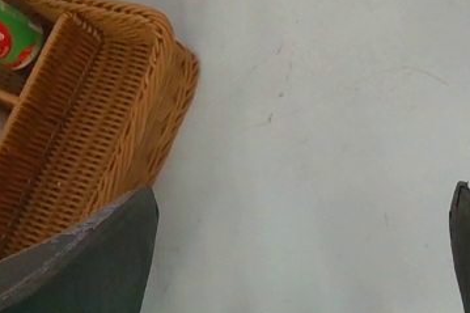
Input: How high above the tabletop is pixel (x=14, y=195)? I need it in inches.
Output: 1.0 inches.
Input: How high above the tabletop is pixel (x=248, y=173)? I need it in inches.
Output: 0.0 inches.
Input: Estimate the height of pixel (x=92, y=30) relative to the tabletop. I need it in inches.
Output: 1.2 inches.
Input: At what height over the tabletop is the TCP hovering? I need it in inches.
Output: 9.9 inches.
